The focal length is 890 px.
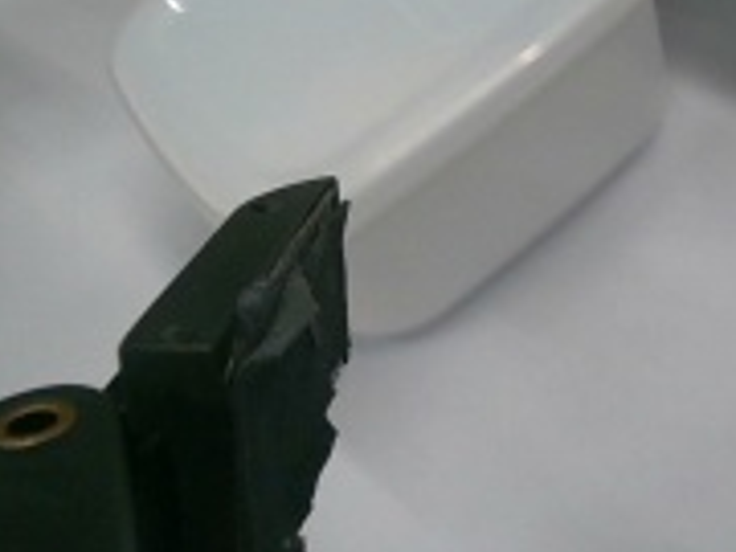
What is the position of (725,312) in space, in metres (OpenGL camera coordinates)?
(0.085, -0.009, -0.202)

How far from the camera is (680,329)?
0.672 feet

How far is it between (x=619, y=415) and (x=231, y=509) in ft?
0.467

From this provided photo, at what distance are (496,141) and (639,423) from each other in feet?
0.236

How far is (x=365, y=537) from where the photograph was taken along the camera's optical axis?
0.700 ft

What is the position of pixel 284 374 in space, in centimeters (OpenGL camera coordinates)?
(-0.7, -0.9, -8.4)

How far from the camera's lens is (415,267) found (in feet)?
0.687

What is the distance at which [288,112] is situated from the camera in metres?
0.205

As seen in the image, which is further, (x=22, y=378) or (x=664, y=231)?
(x=22, y=378)

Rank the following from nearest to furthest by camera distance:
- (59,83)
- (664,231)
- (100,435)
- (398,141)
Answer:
1. (100,435)
2. (398,141)
3. (664,231)
4. (59,83)

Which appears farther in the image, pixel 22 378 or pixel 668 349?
pixel 22 378

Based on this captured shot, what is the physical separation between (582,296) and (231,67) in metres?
0.104

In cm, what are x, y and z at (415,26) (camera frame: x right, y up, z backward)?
(1.1, 5.8, -20.3)

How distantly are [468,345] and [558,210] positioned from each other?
0.042 meters

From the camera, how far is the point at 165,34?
0.789ft

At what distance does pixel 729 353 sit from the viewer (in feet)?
0.644

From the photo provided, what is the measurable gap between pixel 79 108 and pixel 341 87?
0.589ft

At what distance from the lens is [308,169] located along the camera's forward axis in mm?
191

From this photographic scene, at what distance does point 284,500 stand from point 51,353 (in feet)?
0.726

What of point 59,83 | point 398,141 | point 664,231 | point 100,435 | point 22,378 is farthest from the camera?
point 59,83

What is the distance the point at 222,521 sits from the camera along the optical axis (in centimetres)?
7.8

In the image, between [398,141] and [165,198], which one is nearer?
[398,141]

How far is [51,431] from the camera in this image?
0.073m
